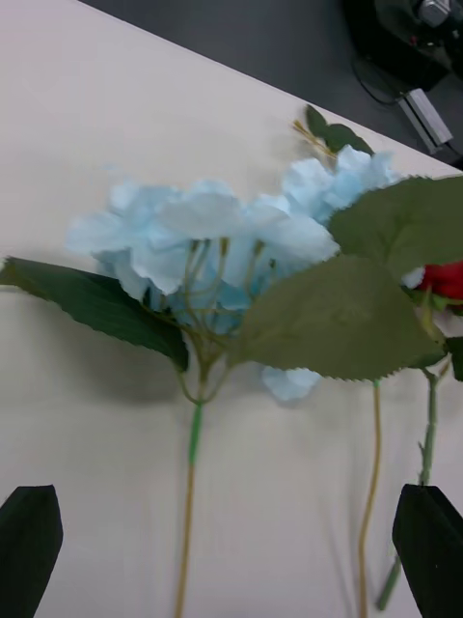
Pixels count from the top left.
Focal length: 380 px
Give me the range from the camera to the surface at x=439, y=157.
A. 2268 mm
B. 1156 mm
A. 2268 mm
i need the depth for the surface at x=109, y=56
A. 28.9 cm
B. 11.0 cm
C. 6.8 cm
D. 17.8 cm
A. 28.9 cm
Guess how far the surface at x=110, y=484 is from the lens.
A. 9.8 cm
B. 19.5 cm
B. 19.5 cm
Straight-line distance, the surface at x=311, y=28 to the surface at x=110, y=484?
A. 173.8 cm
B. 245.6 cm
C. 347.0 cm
B. 245.6 cm
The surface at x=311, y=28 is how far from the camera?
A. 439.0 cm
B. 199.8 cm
B. 199.8 cm
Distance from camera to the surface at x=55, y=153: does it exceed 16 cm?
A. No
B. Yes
B. Yes
